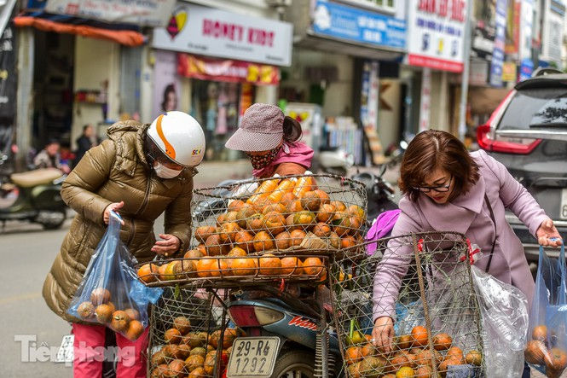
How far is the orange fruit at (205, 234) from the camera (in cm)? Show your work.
Endpoints: (197, 240), (213, 226)
Real size: about 9.6 cm
Size in the image = sqrt((213 - 197)^2 + (240 - 226)^2) = 21 px
Focal length: about 790 px
Depth = focal length * real size / size in the image = 790 * 9.6 / 21 = 361.1 cm
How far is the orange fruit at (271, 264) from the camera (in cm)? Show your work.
Endpoints: (258, 264), (281, 264)
Real size: about 9.1 cm
Size in the image = 281 - 258 = 23 px
Depth = focal length * real size / size in the image = 790 * 9.1 / 23 = 312.6 cm
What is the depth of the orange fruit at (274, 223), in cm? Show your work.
Endpoints: (274, 211), (274, 235)
Real size: about 10.4 cm
Size in the image = 235 - 211 = 24 px
Depth = focal length * real size / size in the image = 790 * 10.4 / 24 = 342.3 cm
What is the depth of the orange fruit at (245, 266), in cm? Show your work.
Endpoints: (230, 266), (257, 266)
Real size: about 10.9 cm
Size in the image = 257 - 230 = 27 px
Depth = focal length * real size / size in the image = 790 * 10.9 / 27 = 318.9 cm
